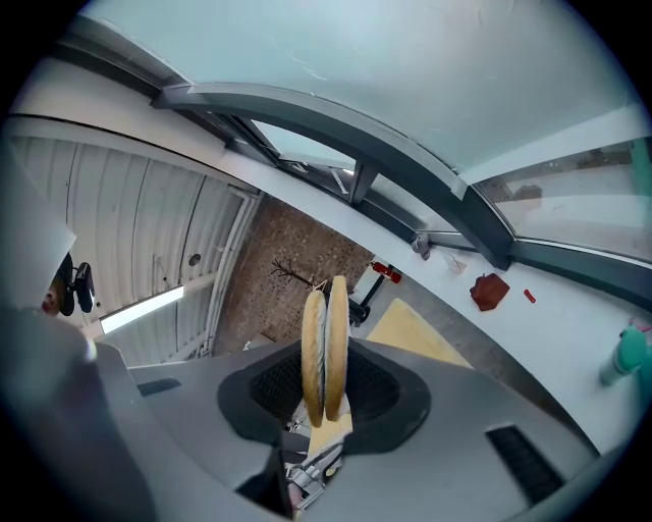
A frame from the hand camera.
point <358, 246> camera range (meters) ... 2.5
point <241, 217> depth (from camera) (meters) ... 2.2
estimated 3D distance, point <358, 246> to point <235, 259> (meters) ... 2.3
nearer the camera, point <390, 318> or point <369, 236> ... point <390, 318>
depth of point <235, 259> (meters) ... 2.7
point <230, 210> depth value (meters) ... 2.4
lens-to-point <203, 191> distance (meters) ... 1.6
